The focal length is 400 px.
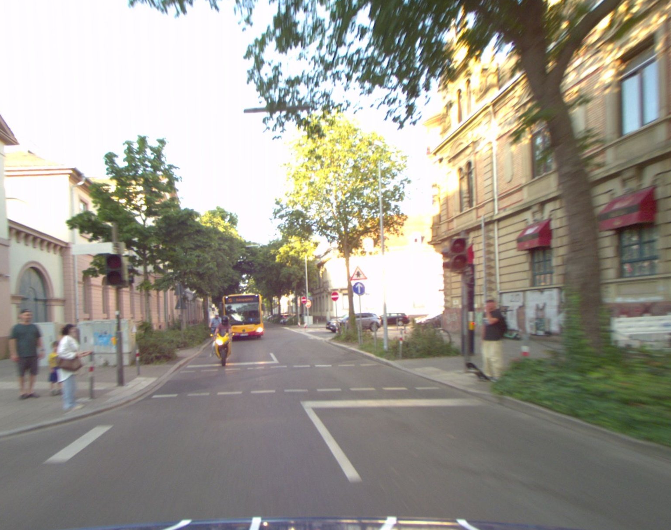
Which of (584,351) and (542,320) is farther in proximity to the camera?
(542,320)

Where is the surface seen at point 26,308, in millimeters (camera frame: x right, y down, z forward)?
(-13817, 1823, 15423)

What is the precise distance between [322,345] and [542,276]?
31.9ft

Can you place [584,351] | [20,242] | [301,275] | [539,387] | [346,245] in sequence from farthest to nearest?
[301,275]
[346,245]
[20,242]
[539,387]
[584,351]

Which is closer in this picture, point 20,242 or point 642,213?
point 642,213

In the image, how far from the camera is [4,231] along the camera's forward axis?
13.4 m

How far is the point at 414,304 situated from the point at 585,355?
141 feet

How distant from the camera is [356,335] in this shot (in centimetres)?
1965

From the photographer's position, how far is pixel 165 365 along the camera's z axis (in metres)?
12.5

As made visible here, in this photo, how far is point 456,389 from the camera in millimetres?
8853

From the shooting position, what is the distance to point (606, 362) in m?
6.29

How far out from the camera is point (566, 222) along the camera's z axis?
6.60 meters

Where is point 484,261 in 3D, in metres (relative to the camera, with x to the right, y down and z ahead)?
(6.08, 0.01, 18.93)

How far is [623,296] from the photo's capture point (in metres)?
13.2

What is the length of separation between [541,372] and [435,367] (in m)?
4.44

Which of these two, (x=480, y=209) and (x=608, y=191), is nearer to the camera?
(x=608, y=191)

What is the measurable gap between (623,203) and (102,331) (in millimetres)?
15551

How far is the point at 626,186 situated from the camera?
13.4m

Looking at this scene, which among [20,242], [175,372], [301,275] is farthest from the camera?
[301,275]

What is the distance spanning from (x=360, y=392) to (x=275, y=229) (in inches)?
635

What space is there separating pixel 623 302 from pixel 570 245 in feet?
26.6

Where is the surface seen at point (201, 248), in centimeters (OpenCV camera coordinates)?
(-809, -98, 2291)

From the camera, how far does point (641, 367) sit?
20.1 feet
